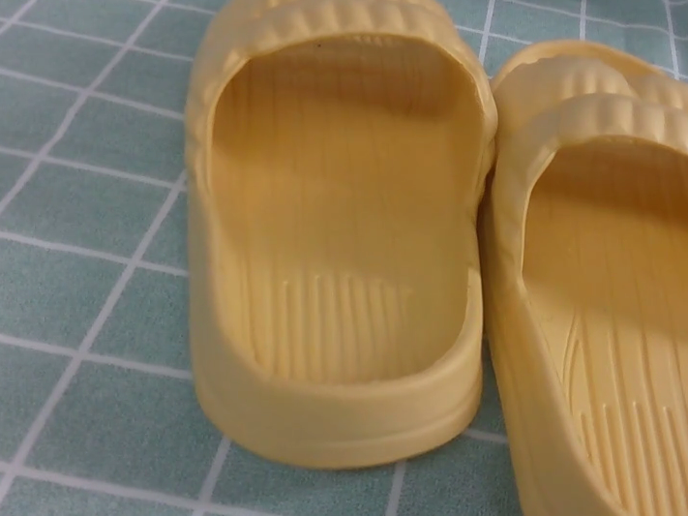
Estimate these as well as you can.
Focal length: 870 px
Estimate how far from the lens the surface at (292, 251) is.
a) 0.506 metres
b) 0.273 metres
b
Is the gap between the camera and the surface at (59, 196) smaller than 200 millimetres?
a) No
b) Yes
a
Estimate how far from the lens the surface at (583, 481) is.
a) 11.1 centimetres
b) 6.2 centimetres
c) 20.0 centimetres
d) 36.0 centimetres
c
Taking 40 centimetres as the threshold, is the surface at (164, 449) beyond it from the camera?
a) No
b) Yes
a
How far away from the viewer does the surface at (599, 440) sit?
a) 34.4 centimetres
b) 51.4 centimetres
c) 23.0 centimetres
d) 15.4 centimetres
c
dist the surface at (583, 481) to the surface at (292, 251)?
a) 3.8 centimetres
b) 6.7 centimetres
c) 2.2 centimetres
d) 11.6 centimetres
d
